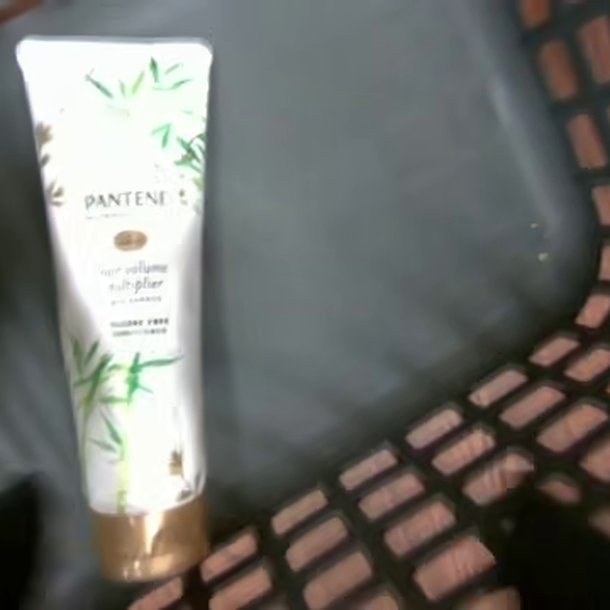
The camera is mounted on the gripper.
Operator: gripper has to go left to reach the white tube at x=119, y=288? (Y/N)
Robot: Y
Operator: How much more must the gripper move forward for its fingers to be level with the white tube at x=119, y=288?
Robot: approx. 11.6 cm
